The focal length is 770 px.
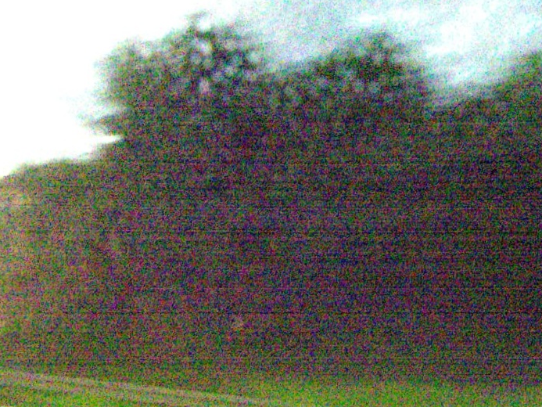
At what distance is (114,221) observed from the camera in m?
24.5

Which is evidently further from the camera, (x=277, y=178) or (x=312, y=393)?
(x=277, y=178)

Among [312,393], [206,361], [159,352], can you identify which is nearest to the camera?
[312,393]

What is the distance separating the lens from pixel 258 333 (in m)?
19.3

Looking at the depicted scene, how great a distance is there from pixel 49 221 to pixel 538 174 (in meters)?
15.8

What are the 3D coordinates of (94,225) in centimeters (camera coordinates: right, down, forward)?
(-519, 67, 2363)

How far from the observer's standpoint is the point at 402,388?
14320 mm

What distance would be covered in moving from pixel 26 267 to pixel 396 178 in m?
13.4

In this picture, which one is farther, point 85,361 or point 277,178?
point 277,178

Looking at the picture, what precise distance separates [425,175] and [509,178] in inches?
86.1

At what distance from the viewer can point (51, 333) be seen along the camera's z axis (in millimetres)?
22691

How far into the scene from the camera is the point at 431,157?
18.7m

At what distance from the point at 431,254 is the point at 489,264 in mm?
1459

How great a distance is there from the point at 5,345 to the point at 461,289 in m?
13.3

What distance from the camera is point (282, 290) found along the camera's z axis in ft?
64.8

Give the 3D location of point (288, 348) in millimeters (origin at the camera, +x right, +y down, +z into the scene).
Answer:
(422, 3298, 18065)

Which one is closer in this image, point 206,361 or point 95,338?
point 206,361

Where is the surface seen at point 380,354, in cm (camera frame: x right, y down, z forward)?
(240, 316, 1647)

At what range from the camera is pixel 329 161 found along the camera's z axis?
20862mm

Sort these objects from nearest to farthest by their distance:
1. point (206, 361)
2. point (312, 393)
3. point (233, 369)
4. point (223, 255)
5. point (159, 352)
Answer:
point (312, 393) → point (233, 369) → point (206, 361) → point (159, 352) → point (223, 255)

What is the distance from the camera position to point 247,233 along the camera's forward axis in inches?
825

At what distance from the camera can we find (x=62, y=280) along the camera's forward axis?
2407cm

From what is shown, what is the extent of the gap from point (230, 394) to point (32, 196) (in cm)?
1417
